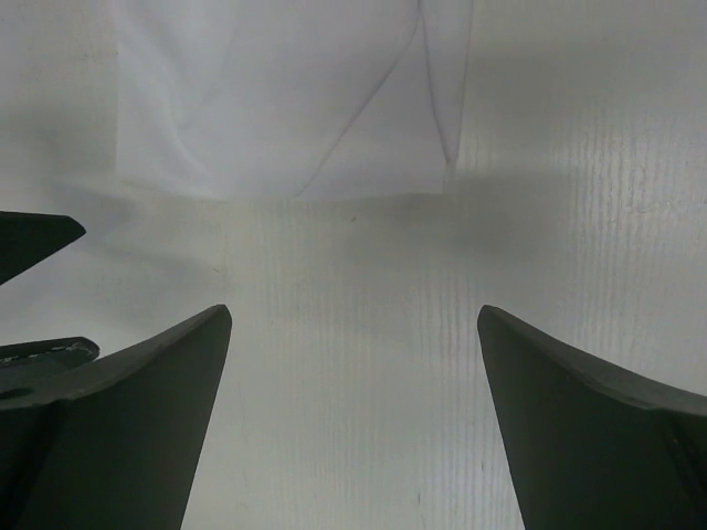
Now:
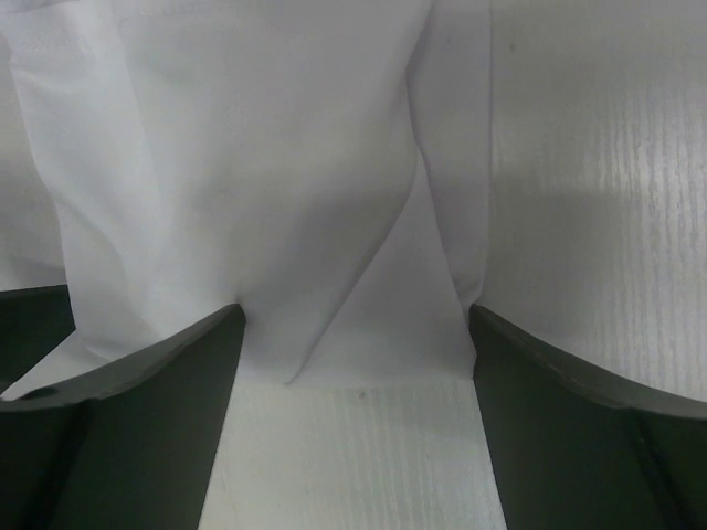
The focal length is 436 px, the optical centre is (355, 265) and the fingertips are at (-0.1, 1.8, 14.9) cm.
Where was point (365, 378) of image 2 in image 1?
[362, 189]
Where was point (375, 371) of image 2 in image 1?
[371, 183]
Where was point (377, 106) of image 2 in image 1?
out of view
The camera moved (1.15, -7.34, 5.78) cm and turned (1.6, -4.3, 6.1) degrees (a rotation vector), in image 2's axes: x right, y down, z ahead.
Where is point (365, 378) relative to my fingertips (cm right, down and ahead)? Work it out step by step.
Match in image 1: (362, 189)
Lens distortion: small
Corrected for the turn = (362, 189) rotated by (-1.6, 4.3, -6.1) degrees = (387, 199)
Shift in y = 199 - 378 = -179 px
Pixels from centre = 199 - 265 = -66 px
Depth = (focal length * move down - pixels from centre * move ahead) / shift = (436 * (-7.34) - (-66) * 5.78) / (-179) = (-3200.24 - (-381.48)) / (-179) = -2818.76 / (-179) = 15.7 cm
Right of the camera = (x - centre x) * depth / focal length = (365 - 355) * 15.7 / 436 = 0.4 cm
Down from the camera = (y - centre y) * depth / focal length = (378 - 265) * 15.7 / 436 = 4.1 cm
From the fingertips = (right, down, depth) - fingertips = (0.4, 4.1, 15.7) - (-0.1, 1.8, 14.9) = (0.5, 2.3, 0.8) cm
If I closed now, would that point be between the fingertips? no
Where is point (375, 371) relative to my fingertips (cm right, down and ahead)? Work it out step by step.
Match in image 1: (371, 183)
Lens distortion: small
Corrected for the turn = (371, 183) rotated by (-1.6, 4.3, -6.1) degrees = (396, 192)
Shift in y = 192 - 371 = -179 px
Pixels from centre = 192 - 265 = -73 px
Depth = (focal length * move down - pixels from centre * move ahead) / shift = (436 * (-7.34) - (-73) * 5.78) / (-179) = (-3200.24 - (-421.94)) / (-179) = -2778.3 / (-179) = 15.5 cm
Right of the camera = (x - centre x) * depth / focal length = (375 - 355) * 15.5 / 436 = 0.7 cm
Down from the camera = (y - centre y) * depth / focal length = (371 - 265) * 15.5 / 436 = 3.8 cm
From the fingertips = (right, down, depth) - fingertips = (0.7, 3.8, 15.5) - (-0.1, 1.8, 14.9) = (0.8, 2.0, 0.6) cm
If I closed now, would that point be between the fingertips? maybe
